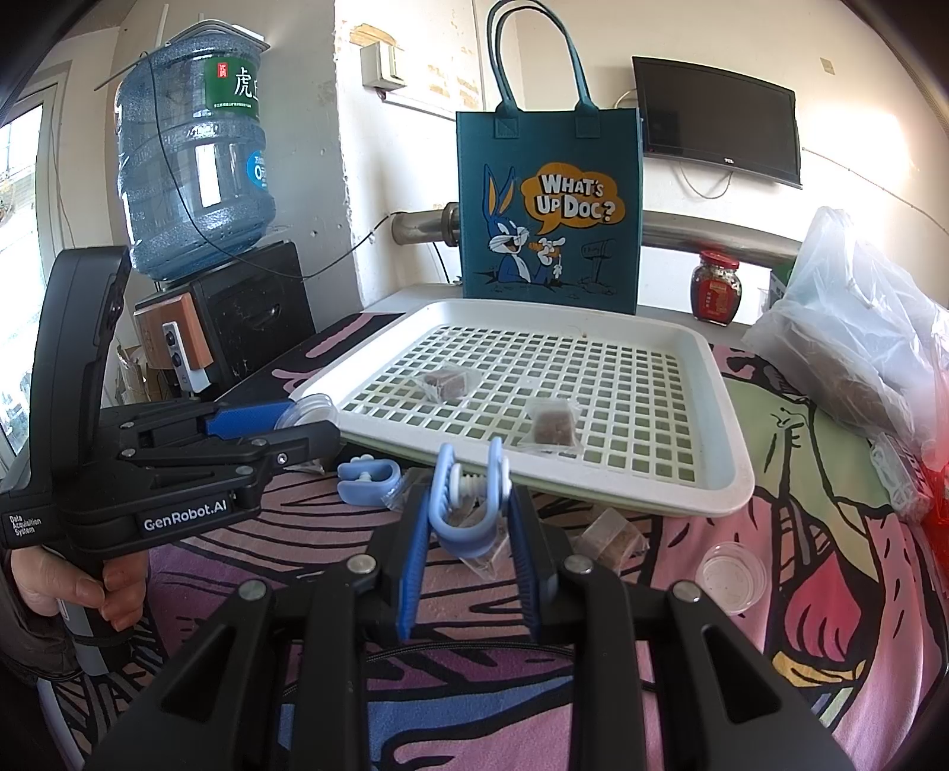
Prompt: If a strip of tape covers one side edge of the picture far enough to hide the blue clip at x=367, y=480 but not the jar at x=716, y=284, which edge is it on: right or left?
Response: left

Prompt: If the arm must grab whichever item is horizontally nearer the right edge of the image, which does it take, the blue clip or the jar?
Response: the jar

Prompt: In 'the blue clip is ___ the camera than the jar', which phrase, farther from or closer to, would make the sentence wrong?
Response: farther from

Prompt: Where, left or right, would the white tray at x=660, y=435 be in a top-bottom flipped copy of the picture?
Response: right

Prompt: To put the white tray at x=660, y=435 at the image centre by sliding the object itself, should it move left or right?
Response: left

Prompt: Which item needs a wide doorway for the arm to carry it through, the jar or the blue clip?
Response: the jar

